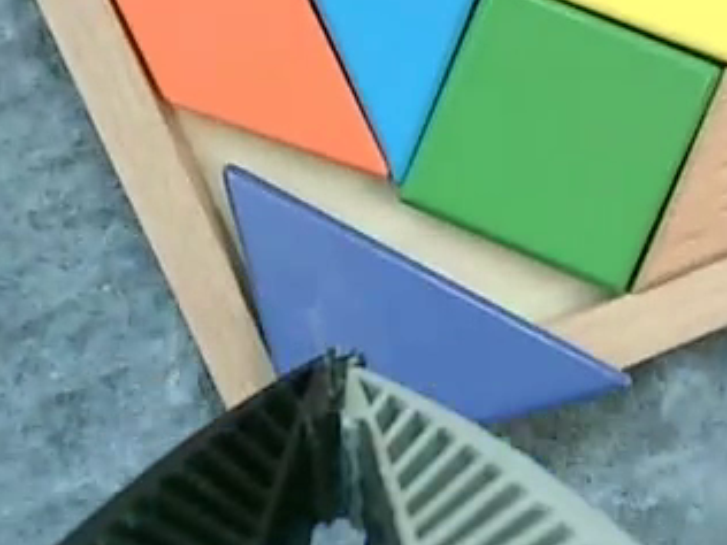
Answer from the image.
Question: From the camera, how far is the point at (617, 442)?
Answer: 6.3 inches

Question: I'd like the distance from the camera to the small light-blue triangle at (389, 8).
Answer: 5.8 inches

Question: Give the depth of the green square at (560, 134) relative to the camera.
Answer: 5.7 inches

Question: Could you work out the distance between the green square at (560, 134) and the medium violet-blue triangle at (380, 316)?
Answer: 1.4 inches

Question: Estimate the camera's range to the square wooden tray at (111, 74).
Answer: 6.1 inches

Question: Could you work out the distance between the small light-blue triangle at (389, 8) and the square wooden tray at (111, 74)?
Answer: 1.7 inches

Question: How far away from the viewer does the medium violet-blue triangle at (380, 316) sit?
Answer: 5.9 inches

